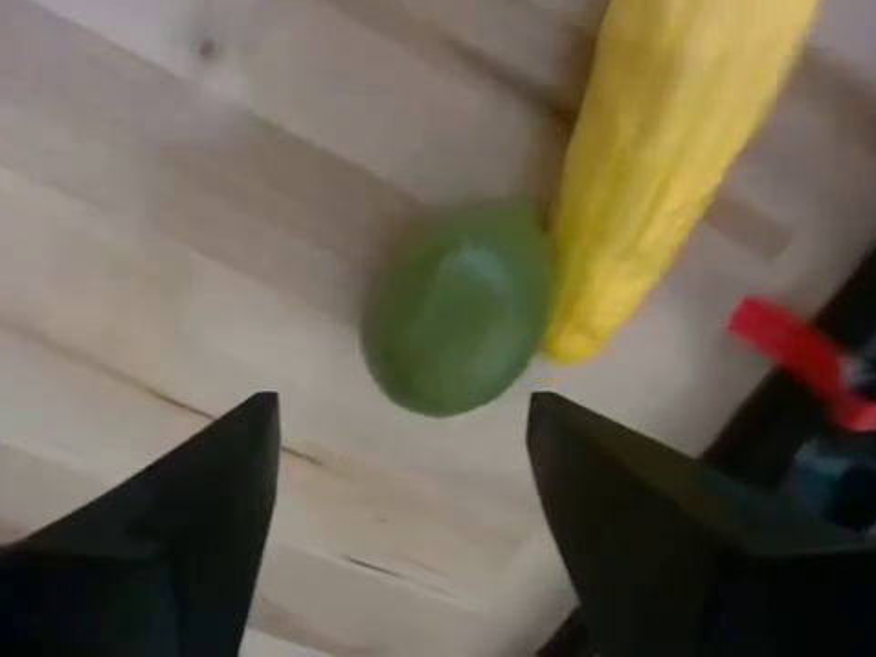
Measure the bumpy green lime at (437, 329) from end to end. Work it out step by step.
Physical size ~ 5.5 cm
Edge pixels: (372, 371), (550, 258)
Size in the image = sqrt((550 - 372)**2 + (371 - 258)**2) = 211 px
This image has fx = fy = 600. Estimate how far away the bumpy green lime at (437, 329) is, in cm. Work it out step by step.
Distance from the camera = focal length * physical size / size in the image = 600 * 5.5 / 211 = 15.6 cm
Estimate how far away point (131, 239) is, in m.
0.179
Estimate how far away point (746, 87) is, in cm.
12.9
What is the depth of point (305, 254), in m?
0.182
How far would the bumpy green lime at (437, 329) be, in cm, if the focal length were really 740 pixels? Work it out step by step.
Distance from the camera = focal length * physical size / size in the image = 740 * 5.5 / 211 = 19.3 cm
